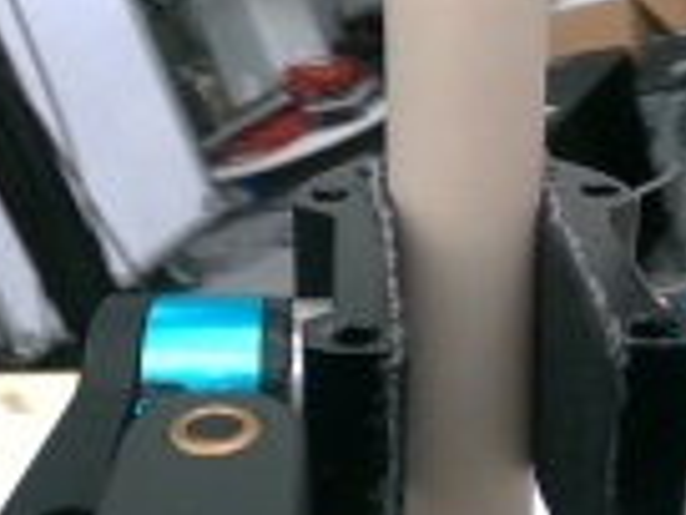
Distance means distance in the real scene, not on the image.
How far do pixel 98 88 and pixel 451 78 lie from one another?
254.5 cm

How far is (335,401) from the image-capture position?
79 mm

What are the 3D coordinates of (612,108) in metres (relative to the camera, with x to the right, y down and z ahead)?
(0.463, -0.256, 1.870)

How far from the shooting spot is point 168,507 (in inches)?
2.46

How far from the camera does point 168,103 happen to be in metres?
2.775

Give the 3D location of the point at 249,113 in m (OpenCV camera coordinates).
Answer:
(-0.267, -0.417, 3.152)

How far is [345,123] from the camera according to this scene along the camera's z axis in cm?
298.5

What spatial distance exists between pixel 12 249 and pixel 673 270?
1103 mm

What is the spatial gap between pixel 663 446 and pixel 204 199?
9.240 feet

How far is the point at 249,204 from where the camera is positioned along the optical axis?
303.7cm

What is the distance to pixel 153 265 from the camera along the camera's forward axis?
2.670 m

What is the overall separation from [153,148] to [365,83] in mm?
693

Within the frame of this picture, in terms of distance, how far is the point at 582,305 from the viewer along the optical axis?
0.086 meters

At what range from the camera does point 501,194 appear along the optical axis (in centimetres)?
9.3

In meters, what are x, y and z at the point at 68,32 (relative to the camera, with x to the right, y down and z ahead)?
(-0.621, -0.510, 2.464)

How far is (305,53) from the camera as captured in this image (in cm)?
323.5
